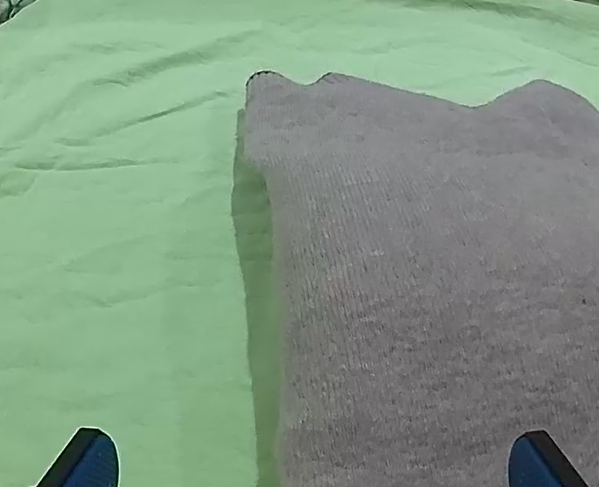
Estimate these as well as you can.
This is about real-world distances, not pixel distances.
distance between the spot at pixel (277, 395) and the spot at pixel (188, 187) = 136 mm
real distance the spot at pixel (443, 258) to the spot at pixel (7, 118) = 328 mm
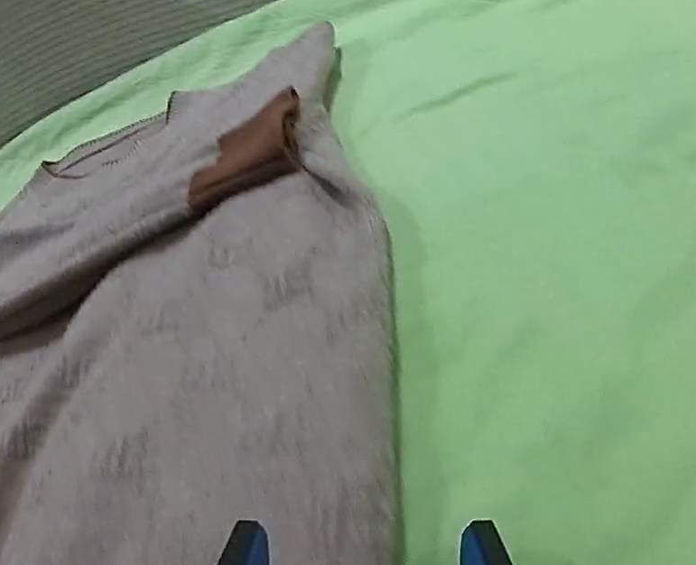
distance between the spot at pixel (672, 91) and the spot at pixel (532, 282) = 160 mm
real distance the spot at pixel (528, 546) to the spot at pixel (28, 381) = 281 mm
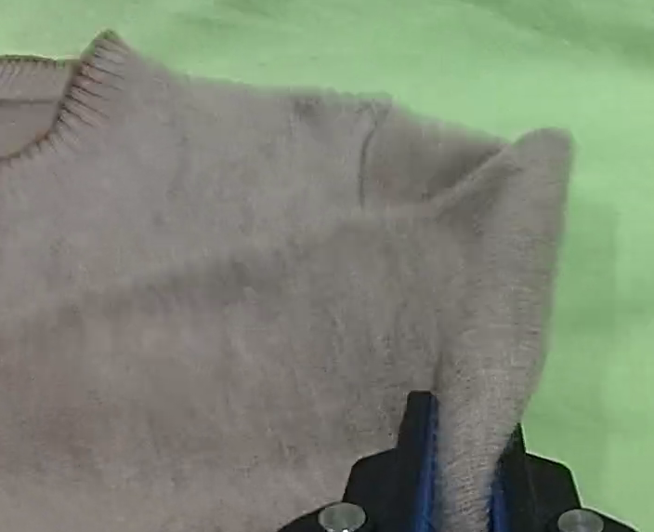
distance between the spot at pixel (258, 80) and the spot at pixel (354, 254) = 83 mm
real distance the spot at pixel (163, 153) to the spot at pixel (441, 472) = 115 mm
